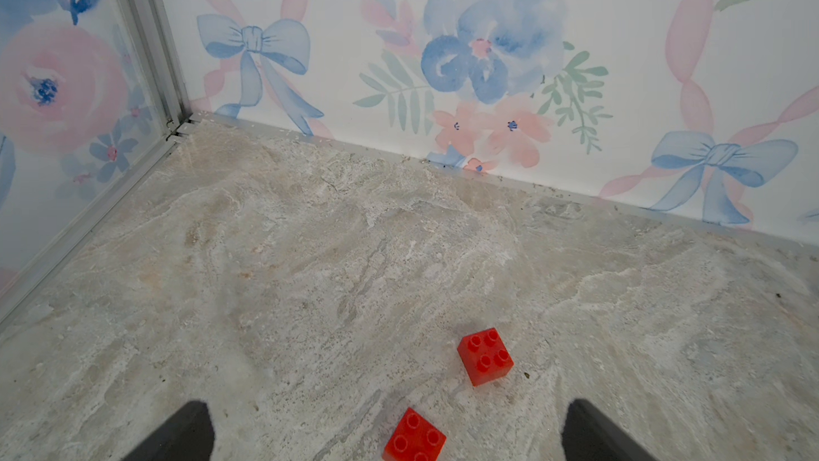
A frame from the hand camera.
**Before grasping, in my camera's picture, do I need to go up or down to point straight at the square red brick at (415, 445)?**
down

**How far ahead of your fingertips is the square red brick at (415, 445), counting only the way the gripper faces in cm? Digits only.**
9

